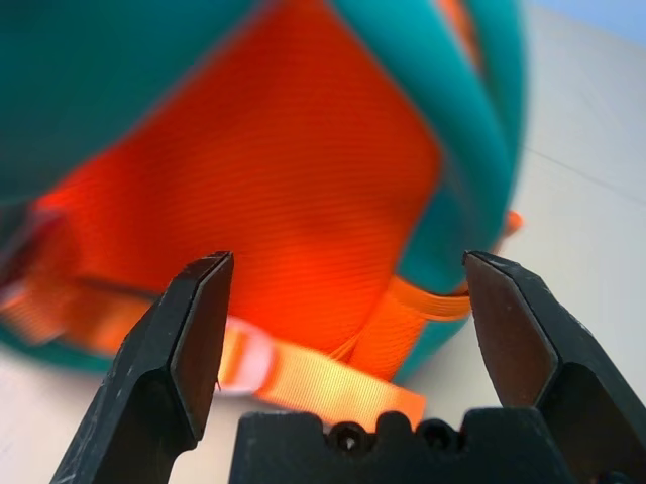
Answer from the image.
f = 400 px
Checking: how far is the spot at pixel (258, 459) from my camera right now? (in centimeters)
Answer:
Approximately 6.1 cm
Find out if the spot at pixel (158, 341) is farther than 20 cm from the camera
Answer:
No
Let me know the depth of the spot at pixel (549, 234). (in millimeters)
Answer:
Approximately 387 mm
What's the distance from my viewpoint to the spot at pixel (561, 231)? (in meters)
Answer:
Approximately 0.393 m
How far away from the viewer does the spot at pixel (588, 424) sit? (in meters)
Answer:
Approximately 0.075 m
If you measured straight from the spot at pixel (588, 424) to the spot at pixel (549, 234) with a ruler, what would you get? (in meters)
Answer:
Approximately 0.361 m
